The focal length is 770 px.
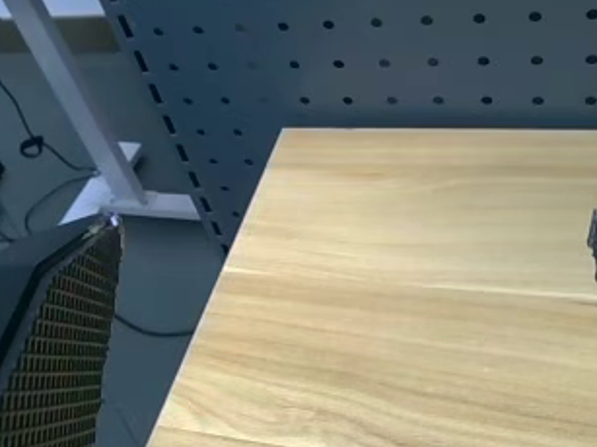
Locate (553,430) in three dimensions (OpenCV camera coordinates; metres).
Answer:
(0.089, 0.072, 0.273)

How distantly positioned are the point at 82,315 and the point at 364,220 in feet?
0.95

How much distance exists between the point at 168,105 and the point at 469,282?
0.787 feet

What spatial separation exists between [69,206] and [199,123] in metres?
1.32

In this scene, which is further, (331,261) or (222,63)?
(222,63)

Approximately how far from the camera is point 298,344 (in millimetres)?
331

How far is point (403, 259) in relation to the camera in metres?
0.35

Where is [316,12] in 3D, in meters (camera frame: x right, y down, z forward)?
(0.009, -0.108, 0.386)

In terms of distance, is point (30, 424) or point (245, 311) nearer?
point (30, 424)

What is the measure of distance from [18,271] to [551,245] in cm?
28.6

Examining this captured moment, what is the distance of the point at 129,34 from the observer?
450 mm

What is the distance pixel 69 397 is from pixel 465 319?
25.2 cm

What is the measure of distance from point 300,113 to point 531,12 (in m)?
0.15

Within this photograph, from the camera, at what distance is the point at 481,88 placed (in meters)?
0.39

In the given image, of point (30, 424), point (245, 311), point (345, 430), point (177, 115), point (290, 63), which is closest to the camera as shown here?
point (30, 424)

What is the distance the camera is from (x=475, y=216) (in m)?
0.35

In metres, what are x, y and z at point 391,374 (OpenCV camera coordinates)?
(0.037, 0.059, 0.308)

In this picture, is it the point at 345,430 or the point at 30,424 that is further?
the point at 345,430

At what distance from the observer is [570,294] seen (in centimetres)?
31.1

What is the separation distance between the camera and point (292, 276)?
0.36 meters

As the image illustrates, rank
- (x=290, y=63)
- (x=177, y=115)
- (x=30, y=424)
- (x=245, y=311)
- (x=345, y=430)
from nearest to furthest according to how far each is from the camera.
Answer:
(x=30, y=424), (x=345, y=430), (x=245, y=311), (x=290, y=63), (x=177, y=115)

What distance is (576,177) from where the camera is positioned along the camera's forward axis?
0.35 m

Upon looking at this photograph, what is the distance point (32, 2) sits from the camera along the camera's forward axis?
111.3cm
